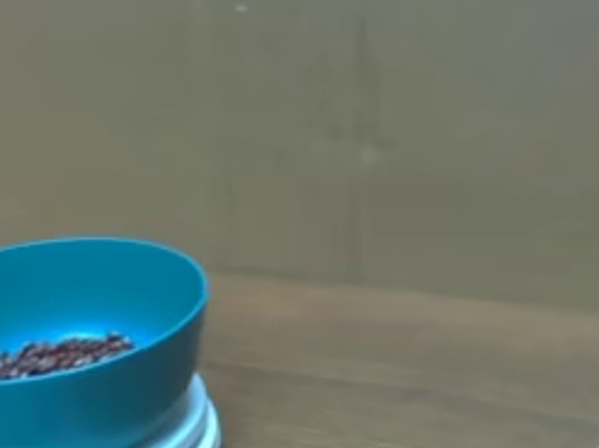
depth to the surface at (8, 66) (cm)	71.2
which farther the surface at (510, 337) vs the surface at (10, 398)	surface at (510, 337)
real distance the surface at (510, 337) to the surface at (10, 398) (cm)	36.9
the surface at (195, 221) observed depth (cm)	69.8
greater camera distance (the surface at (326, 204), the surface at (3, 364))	surface at (326, 204)
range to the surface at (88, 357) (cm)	43.8
